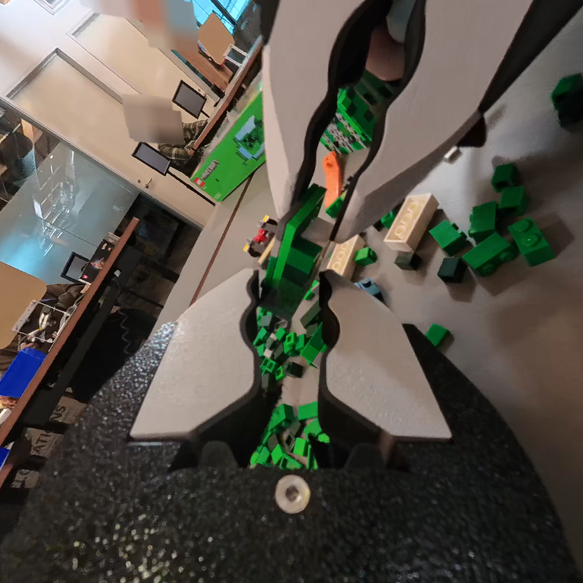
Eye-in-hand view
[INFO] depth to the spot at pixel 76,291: 1818 millimetres.
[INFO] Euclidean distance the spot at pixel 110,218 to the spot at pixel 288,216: 4183 millimetres.
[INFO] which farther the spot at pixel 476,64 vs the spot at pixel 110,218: The spot at pixel 110,218.
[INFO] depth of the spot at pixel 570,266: 107 millimetres.
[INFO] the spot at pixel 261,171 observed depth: 506 millimetres.
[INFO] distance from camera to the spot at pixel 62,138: 3226 millimetres.
